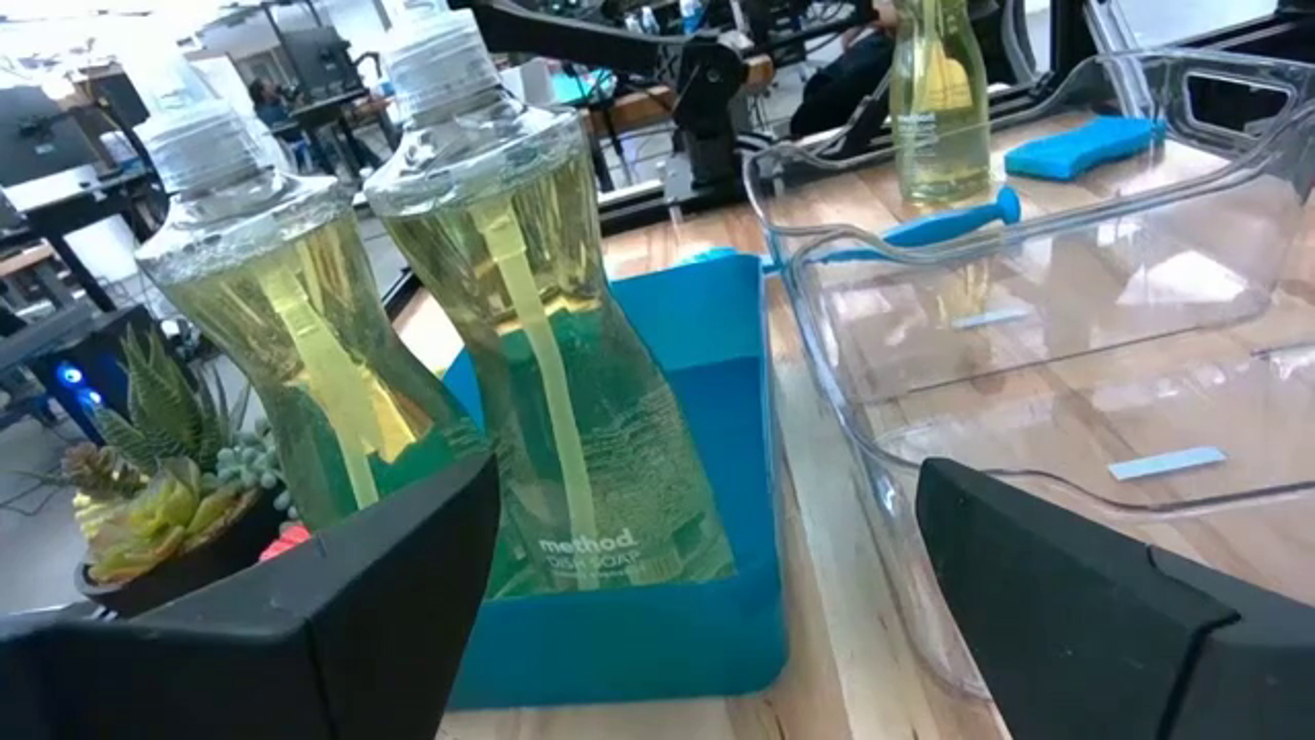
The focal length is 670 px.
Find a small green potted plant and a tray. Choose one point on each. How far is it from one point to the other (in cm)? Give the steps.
Small green potted plant: at (179, 484), depth ≈ 33.5 cm
Tray: at (654, 640), depth ≈ 23.2 cm
Gap in the image plane ≈ 24.6 cm
Depth gap = 33.5 - 23.2 = 10.3 cm
Straight-line distance = √(gap in the image plane² + depth gap²) = √(24.6² + 10.3²) = 26.7 cm
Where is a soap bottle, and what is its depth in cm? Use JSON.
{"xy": [481, 196], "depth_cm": 16.7}
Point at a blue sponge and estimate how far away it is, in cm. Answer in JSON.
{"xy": [1061, 155], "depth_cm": 54.3}
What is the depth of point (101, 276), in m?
3.589
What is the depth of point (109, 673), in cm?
3.7
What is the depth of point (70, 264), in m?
3.502
